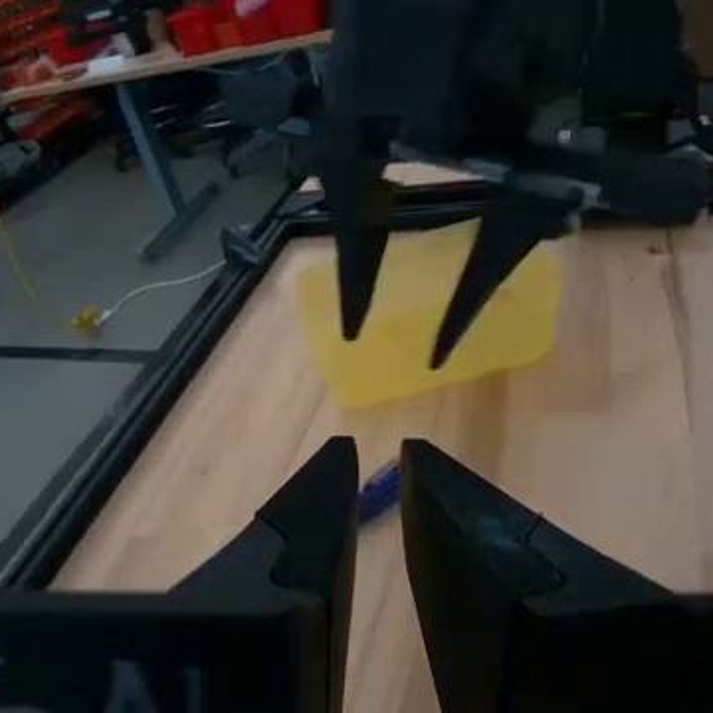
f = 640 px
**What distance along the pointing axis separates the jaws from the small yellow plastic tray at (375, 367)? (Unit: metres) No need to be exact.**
0.34 metres

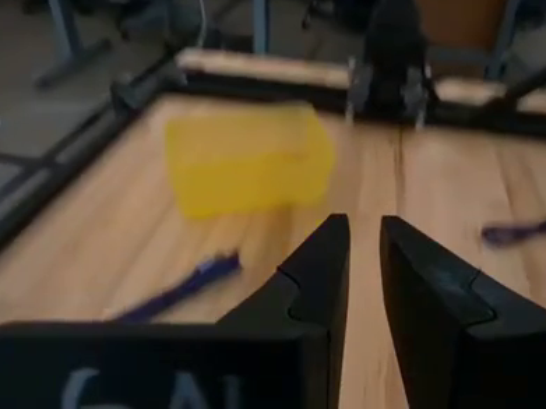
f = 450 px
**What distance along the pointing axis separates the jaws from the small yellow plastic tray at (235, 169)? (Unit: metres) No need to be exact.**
0.36 metres

